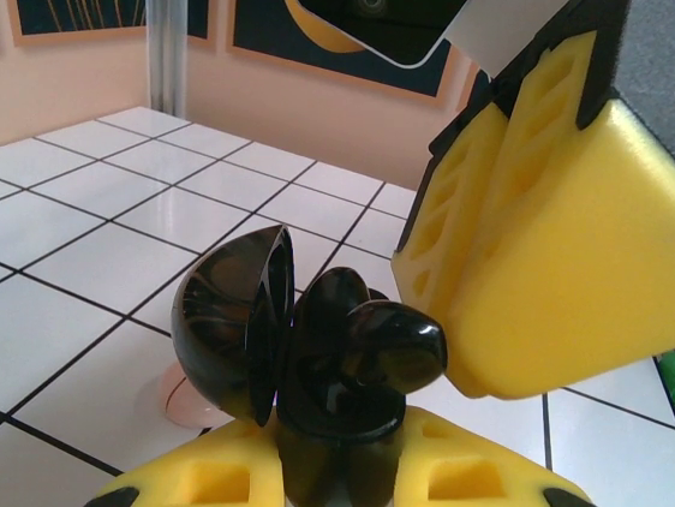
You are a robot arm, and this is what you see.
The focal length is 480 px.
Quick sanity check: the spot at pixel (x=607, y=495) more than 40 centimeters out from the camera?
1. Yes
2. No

2. No

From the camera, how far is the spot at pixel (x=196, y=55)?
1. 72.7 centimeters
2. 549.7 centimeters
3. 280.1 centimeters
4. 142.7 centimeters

1. 72.7 centimeters

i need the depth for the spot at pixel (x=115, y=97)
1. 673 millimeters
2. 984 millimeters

1. 673 millimeters

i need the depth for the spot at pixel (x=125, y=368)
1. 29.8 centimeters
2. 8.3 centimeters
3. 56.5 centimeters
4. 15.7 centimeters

1. 29.8 centimeters

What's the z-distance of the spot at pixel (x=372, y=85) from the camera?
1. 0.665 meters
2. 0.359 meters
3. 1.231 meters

1. 0.665 meters

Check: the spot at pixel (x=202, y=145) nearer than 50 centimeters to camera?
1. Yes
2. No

2. No

